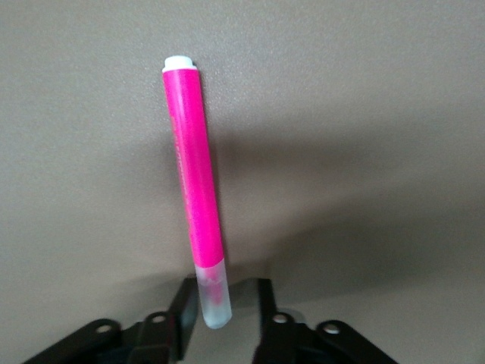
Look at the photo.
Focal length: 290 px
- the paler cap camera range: 15 centimeters
